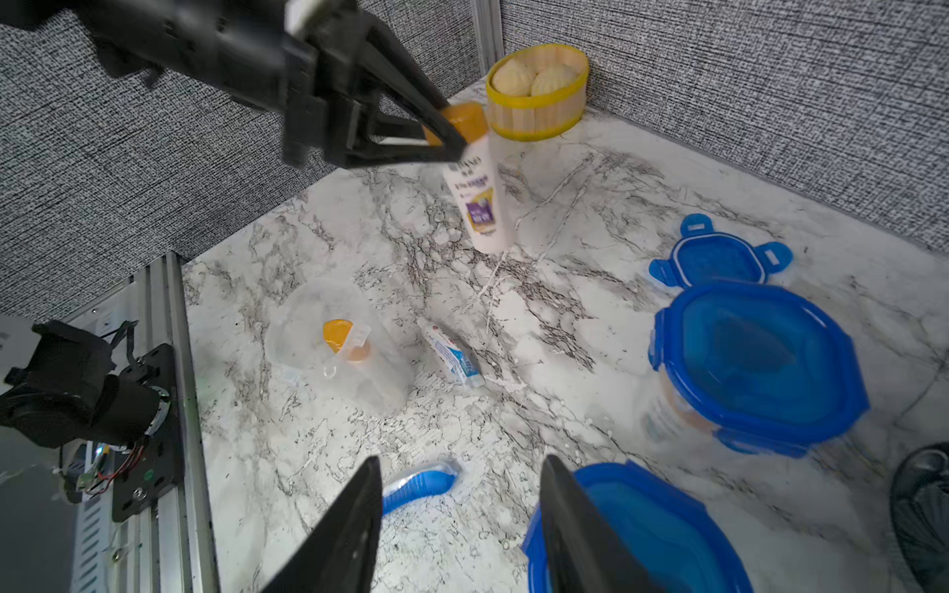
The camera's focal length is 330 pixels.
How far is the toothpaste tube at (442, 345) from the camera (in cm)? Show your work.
Actual size ~ 10.4 cm
Edge pixels: (419, 317), (477, 387)
Apparent size = sqrt((477 - 419)**2 + (387 - 317)**2) = 91 px
Distance = focal length * actual size / apparent size = 330 * 10.4 / 91 = 37.7 cm
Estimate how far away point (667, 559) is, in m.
0.142
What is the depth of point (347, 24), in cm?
17.6
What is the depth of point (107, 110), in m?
0.473
